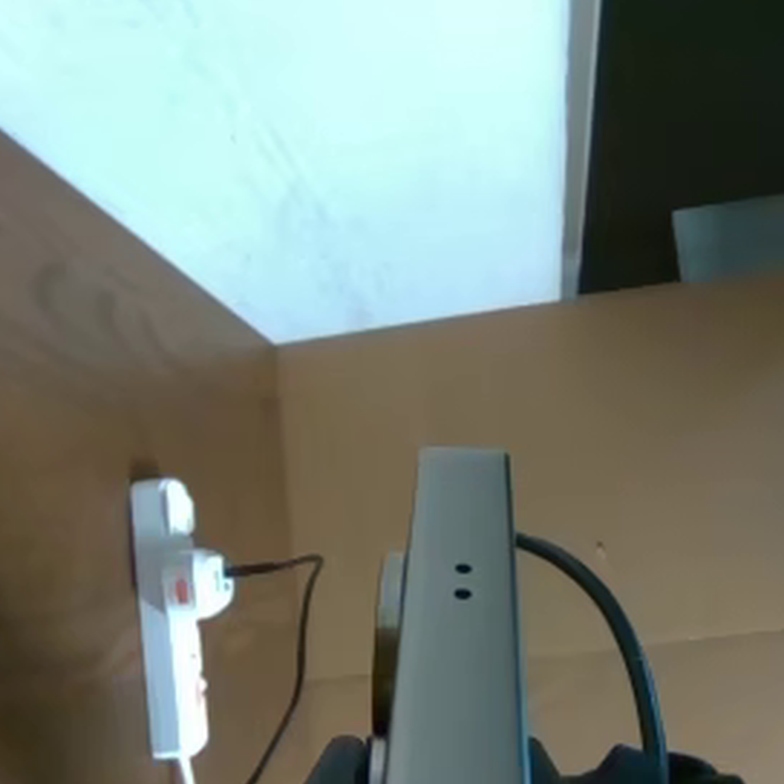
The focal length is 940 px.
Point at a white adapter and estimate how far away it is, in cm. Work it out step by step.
Position in the image: (183, 583)
Edge pixels: (174, 481), (199, 748)
Span in the image = √((199 − 174)² + (748 − 481)²) = 268 px
Real span ≈ 20.4 cm
Distance from the camera = focal length × real span ÷ span in the image = 940 × 20.4 ÷ 268 = 71.6 cm
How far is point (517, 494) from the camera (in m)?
1.090
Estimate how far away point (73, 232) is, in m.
0.669
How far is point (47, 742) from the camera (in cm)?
54.9
